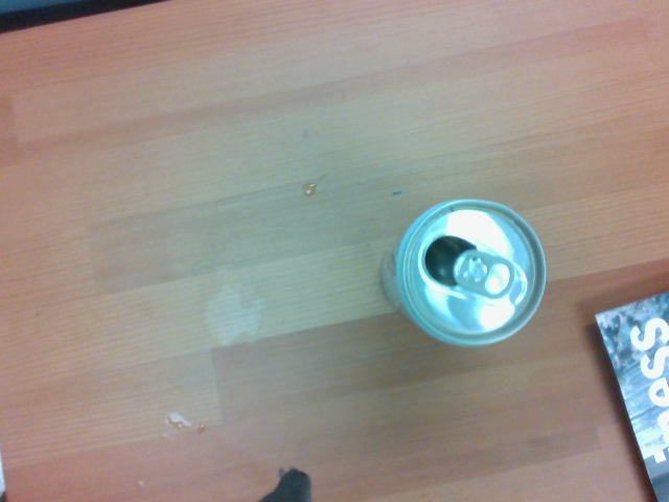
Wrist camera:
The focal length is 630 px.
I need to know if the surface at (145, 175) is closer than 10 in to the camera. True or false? false
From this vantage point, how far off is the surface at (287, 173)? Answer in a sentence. From the viewpoint of this photo, the surface at (287, 173) is 14.1 in away.
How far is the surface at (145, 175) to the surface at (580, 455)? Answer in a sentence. The actual distance between the surface at (145, 175) and the surface at (580, 455) is close to 11.1 in.
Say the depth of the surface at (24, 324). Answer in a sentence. The estimated depth of the surface at (24, 324) from the camera is 13.8 in.
